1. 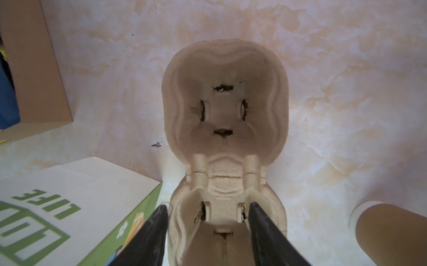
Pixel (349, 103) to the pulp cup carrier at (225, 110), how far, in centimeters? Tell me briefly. About 16.2 cm, straight-line.
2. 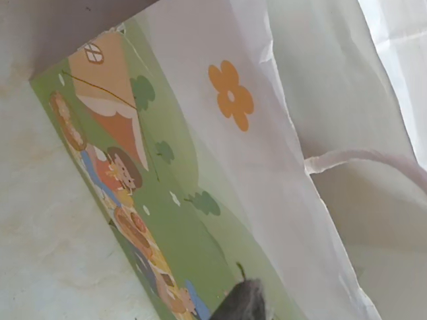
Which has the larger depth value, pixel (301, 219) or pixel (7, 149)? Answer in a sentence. I think pixel (7, 149).
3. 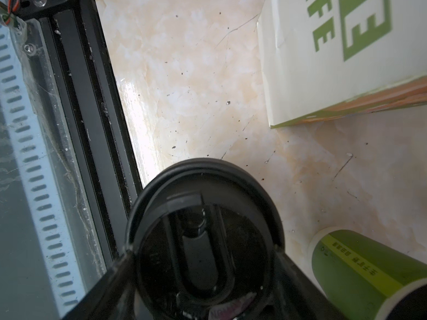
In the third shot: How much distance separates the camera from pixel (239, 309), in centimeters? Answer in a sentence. It's about 8.9 cm away.
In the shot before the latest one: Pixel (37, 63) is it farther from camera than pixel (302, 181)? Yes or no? Yes.
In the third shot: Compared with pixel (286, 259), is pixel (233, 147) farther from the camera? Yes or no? Yes.
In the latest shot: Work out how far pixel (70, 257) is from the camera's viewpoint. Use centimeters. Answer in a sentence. It's roughly 21.0 cm from the lens.
